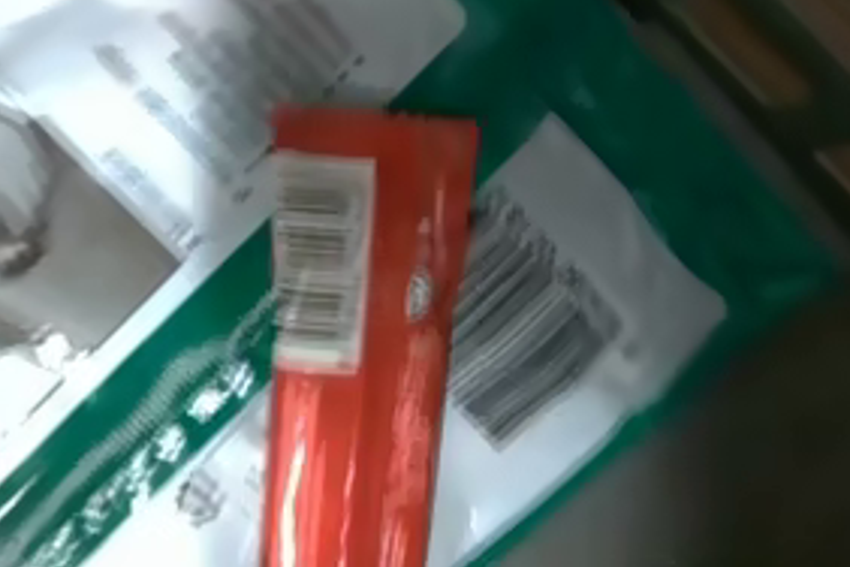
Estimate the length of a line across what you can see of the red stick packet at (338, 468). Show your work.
Actual size ≈ 2.8 cm
Edges: (266, 465), (434, 474)
Size in the image = sqrt((434 - 266)^2 + (474 - 465)^2) = 168 px
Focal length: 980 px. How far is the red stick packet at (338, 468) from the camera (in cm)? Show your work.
Distance = focal length * actual size / size in the image = 980 * 2.8 / 168 = 16.3 cm
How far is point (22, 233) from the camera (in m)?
0.160
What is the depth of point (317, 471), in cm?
15.9
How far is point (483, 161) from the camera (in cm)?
16.3
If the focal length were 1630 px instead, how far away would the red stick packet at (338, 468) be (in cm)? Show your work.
Distance = focal length * actual size / size in the image = 1630 * 2.8 / 168 = 27.2 cm
